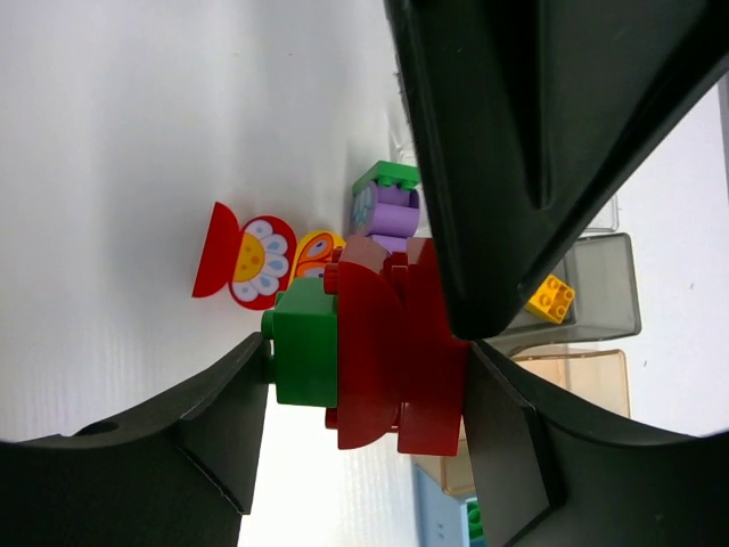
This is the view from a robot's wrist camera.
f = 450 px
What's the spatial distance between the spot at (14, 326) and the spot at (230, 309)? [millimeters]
129 millimeters
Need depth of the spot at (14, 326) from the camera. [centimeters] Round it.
27 centimeters
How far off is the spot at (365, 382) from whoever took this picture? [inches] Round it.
5 inches
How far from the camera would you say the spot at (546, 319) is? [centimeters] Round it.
39 centimeters
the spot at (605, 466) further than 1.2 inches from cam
yes
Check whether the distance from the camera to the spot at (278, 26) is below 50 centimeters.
yes
